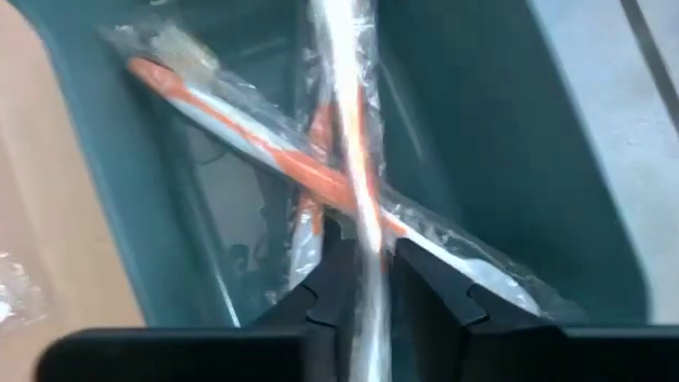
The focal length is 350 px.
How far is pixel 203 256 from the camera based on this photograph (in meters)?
0.150

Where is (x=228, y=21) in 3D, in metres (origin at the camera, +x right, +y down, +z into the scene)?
(-0.051, -0.078, 0.160)

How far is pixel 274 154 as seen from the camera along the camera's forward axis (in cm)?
13.2

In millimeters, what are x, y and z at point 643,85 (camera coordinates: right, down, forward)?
(182, -63, 203)

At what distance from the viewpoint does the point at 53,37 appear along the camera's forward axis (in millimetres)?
110

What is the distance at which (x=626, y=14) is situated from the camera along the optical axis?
0.678ft

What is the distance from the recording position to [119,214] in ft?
0.360

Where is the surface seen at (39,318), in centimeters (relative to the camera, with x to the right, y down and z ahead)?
(-12.4, 5.3, 14.5)

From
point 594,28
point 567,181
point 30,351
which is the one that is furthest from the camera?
point 594,28

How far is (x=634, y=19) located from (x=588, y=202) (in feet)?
0.595

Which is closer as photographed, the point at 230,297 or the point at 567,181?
the point at 567,181

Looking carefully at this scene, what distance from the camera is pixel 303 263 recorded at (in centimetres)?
14.6

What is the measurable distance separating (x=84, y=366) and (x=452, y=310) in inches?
2.10

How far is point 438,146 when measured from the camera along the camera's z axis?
15.9 cm

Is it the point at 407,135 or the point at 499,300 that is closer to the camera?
the point at 499,300

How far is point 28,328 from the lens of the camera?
14.4cm

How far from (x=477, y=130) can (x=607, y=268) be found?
6.3 centimetres

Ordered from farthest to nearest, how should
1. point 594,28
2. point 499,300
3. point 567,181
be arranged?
point 594,28 → point 567,181 → point 499,300

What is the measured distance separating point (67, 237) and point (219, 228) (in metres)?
0.064

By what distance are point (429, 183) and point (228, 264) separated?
0.319 feet

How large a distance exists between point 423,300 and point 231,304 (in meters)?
0.102

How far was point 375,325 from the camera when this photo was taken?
107mm

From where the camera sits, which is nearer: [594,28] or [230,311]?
[230,311]
